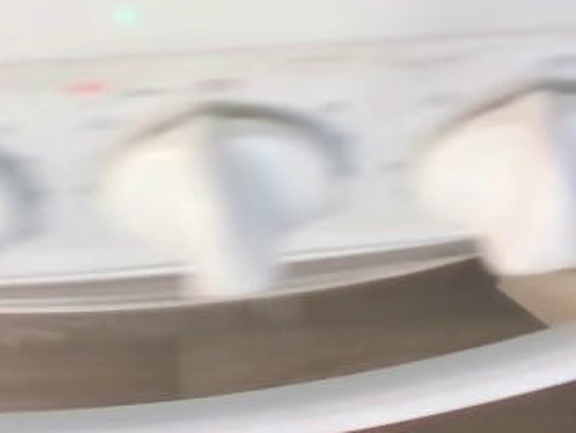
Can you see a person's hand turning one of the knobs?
No, no hand is visible.
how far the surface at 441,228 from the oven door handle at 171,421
It's about 10 centimeters.
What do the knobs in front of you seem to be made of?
The knobs seem to be made of plastic.
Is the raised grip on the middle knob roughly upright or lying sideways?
The raised grip on the middle knob is roughly upright.
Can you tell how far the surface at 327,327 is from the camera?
About 114 centimeters.
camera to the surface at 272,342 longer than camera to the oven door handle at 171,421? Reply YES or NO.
YES.
